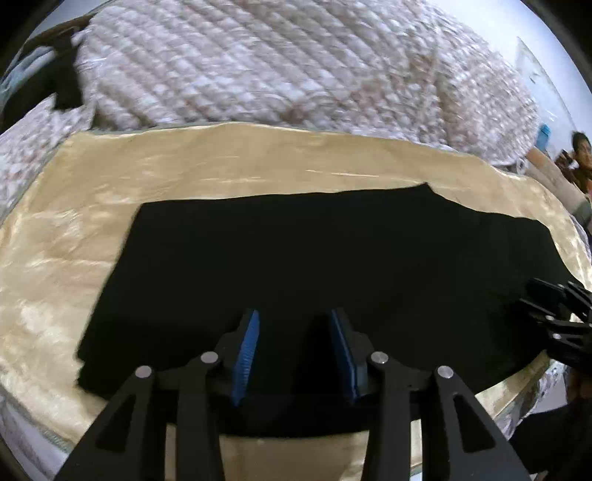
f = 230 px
How far apart are the surface at (351, 418) and the surface at (425, 172) in real space, point to point in mm? Answer: Close to 349 mm.
Which is closer to where the photo was taken from, the surface at (218, 133) or the surface at (285, 196)? Answer: Closer: the surface at (285, 196)
Where in the image do you see the quilted white-pink blanket, and how far from the camera (in mm)? Answer: (278, 63), 325 mm
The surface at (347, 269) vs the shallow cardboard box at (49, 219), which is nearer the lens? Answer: The camera can't see the shallow cardboard box from here.
please estimate depth for the shiny beige cloth at (185, 167)
Measure in mm. Answer: Looks like 252 mm.
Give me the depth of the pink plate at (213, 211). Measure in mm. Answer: I don't see any pink plate in this image.
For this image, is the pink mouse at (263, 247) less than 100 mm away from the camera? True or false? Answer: I'd need a view that shows the pink mouse, and this one doesn't.
